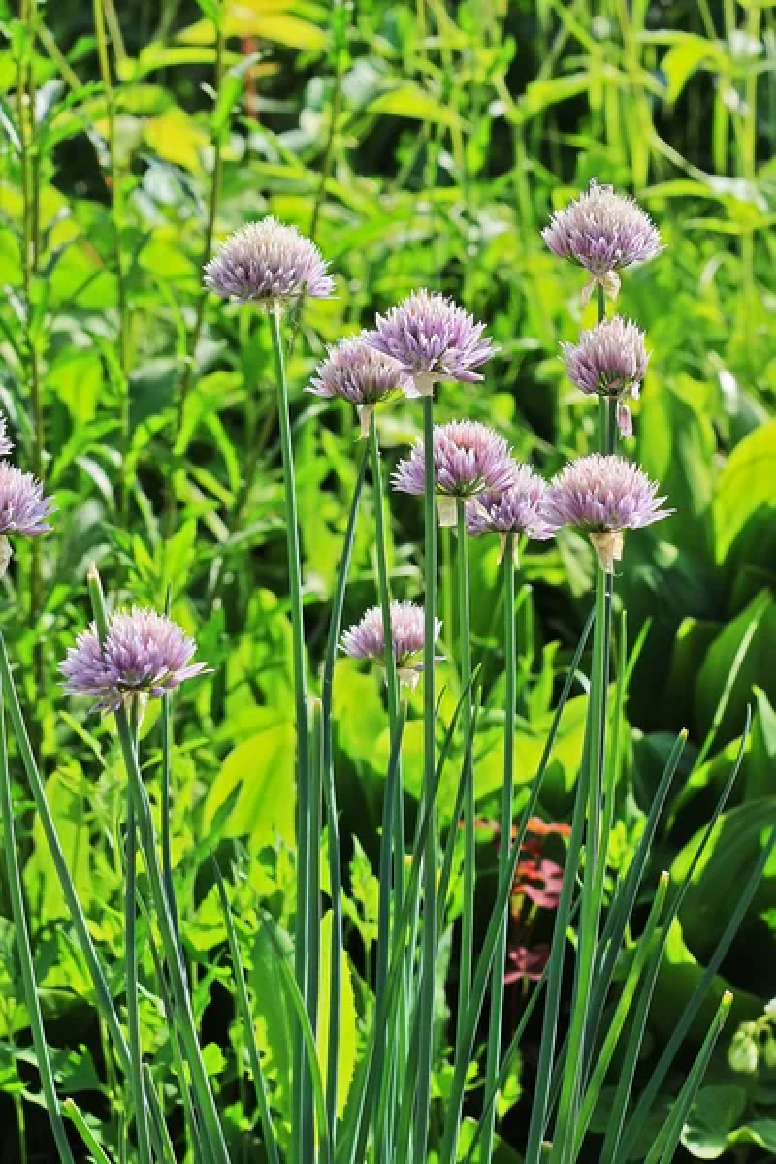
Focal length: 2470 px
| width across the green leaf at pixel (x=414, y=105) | 1.5 cm. |
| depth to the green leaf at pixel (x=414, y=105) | 113.3 cm. |
